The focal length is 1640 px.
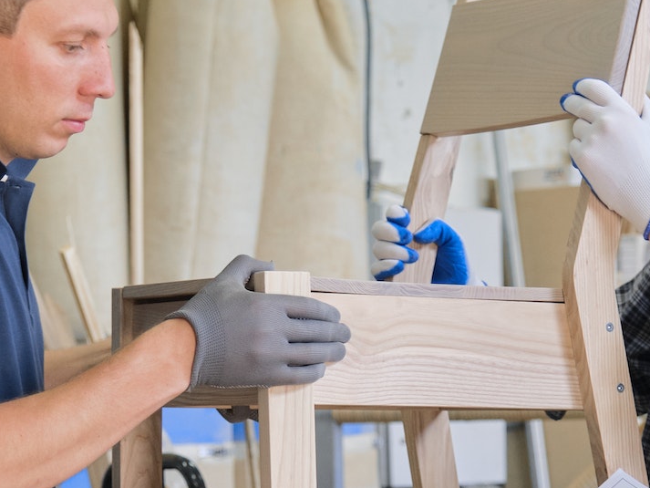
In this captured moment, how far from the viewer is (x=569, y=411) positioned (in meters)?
1.76

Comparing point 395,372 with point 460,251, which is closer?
point 395,372

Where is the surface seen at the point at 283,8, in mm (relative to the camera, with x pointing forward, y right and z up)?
(5098, -118, 711)

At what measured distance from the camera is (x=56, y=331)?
4.12 m

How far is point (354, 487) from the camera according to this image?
5006mm

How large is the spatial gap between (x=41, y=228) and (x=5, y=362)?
2907mm

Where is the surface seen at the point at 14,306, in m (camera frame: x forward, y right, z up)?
(1.70, -0.31, -0.07)

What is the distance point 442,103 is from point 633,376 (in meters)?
0.49

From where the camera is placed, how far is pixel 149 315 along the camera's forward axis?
1778 mm

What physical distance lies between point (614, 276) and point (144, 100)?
322cm

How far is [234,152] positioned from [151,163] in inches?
9.3

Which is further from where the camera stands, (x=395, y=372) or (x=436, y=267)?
(x=436, y=267)

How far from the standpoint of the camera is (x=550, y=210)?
226 inches

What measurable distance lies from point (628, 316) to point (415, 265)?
34 cm

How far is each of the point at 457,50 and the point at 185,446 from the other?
307 centimetres

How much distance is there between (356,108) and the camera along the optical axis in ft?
17.0

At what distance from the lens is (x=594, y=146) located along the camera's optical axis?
1.71m

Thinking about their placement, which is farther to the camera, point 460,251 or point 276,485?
point 460,251

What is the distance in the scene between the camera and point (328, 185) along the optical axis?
502 cm

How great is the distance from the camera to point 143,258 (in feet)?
15.4

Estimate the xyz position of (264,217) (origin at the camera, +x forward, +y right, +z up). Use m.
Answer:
(5.01, -0.18, 0.08)
